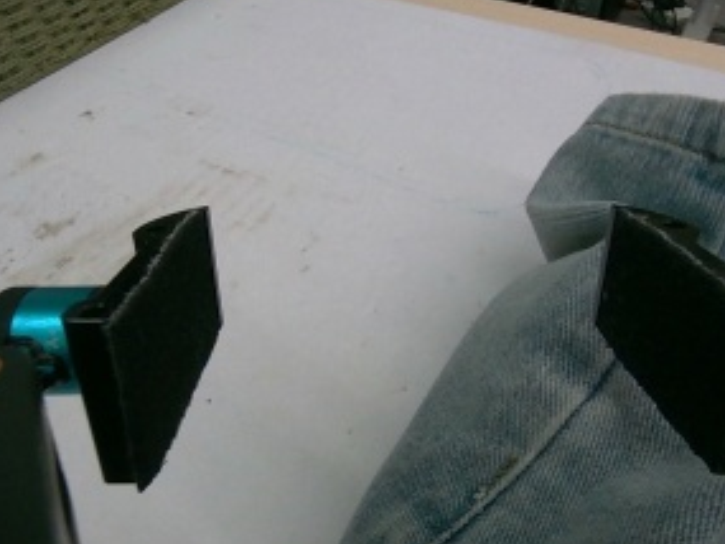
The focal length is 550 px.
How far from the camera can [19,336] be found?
7.9 cm

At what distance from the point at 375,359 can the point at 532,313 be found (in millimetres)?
102

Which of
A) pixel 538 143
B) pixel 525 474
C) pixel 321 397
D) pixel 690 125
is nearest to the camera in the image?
pixel 525 474

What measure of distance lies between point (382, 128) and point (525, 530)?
267 mm

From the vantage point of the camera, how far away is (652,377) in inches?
3.67

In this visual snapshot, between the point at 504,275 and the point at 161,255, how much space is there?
199 millimetres

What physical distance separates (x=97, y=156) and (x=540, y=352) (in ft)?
1.005

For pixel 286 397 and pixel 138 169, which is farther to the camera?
pixel 138 169

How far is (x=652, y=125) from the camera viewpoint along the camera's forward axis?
0.190 metres

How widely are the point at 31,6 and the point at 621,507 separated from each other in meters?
0.464

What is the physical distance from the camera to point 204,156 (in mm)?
336

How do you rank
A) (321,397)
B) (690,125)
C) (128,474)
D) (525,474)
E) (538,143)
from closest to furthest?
(128,474), (525,474), (690,125), (321,397), (538,143)

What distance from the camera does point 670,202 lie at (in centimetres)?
18.7

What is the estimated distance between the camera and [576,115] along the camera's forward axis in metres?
0.339

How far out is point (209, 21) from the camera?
0.459 meters

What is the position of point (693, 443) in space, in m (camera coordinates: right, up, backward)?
(0.051, -0.026, -0.084)

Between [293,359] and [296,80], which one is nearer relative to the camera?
[293,359]

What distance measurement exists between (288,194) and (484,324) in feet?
0.573

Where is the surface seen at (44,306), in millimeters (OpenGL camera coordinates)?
(-47, -5, -81)

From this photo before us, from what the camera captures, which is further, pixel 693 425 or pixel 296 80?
pixel 296 80

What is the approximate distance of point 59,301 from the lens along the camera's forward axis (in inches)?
3.24

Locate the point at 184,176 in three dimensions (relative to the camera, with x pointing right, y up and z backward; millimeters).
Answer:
(-104, 56, -323)

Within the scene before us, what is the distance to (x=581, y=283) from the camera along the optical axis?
0.466 ft
